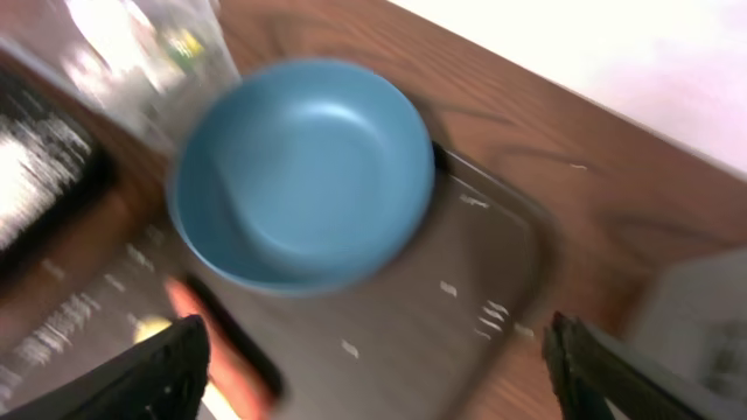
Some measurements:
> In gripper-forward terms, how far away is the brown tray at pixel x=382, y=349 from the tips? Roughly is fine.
That'd be 142mm.
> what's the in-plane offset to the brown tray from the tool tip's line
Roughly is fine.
Roughly 9mm to the right and 143mm down.
